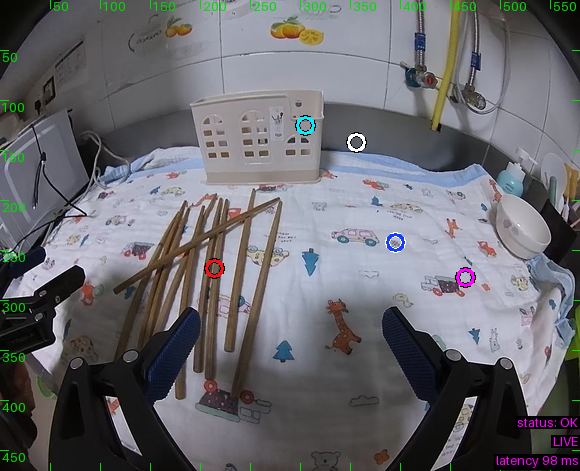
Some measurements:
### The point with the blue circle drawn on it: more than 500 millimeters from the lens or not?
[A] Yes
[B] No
B

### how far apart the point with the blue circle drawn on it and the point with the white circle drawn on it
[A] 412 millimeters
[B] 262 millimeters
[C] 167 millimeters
B

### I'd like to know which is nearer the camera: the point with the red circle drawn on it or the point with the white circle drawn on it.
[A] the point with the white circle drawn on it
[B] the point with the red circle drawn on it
B

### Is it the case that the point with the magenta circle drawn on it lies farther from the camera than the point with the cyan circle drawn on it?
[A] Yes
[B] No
B

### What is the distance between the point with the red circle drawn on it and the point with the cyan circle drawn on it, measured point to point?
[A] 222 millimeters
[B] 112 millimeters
A

